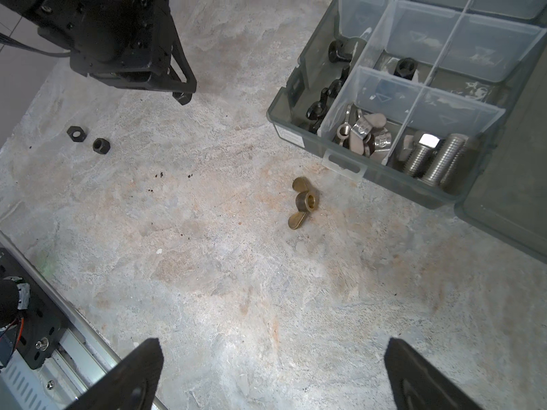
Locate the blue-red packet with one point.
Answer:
Not in view.
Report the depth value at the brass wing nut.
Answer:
Roughly 253 millimeters.
